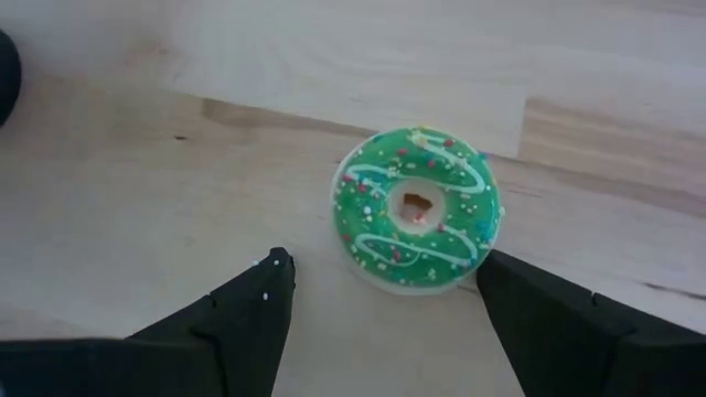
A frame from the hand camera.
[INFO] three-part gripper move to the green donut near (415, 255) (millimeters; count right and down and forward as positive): 5, -11, -16
